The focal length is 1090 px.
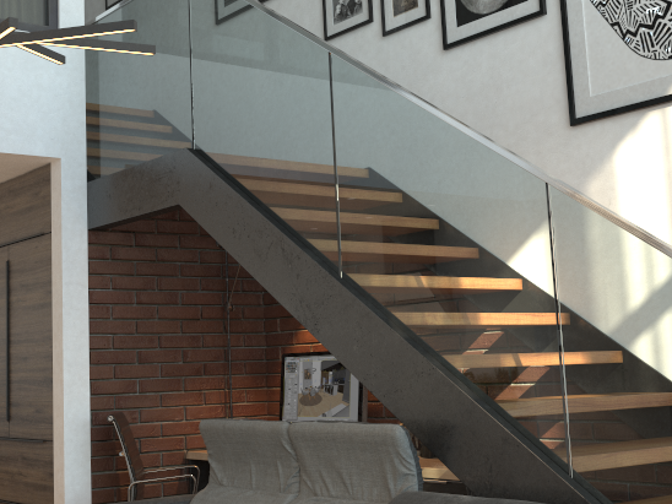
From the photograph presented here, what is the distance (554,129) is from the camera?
16.6 ft

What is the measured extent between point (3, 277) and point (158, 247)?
1026 mm

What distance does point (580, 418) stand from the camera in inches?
137

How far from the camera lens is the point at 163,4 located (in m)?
5.52

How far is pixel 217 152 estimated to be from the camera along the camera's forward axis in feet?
16.7

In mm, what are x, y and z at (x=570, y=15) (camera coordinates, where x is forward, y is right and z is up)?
(4978, 1053, 1068)

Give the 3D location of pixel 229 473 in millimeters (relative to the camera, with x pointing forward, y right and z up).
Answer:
(4660, -455, -947)

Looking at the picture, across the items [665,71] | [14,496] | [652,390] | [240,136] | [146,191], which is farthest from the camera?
[14,496]

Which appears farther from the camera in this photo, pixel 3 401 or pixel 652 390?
pixel 3 401

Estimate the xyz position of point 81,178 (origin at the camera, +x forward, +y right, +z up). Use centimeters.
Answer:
(599, -143, 41)

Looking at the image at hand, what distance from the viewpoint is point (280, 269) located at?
461 centimetres

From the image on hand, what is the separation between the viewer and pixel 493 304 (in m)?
3.76

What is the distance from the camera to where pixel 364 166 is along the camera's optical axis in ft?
14.1

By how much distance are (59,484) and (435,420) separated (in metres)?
2.71

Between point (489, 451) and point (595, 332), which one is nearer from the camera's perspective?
point (595, 332)

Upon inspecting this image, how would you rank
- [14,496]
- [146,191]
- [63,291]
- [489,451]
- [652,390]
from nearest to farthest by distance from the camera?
[652,390]
[489,451]
[146,191]
[63,291]
[14,496]

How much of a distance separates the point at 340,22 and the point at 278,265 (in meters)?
2.12

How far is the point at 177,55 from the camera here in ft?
17.7

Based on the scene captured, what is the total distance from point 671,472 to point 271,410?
3.65m

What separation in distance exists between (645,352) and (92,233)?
3.54m

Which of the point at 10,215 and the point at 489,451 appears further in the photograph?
the point at 10,215

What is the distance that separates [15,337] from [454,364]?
3.33m

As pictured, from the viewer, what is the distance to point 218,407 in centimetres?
642
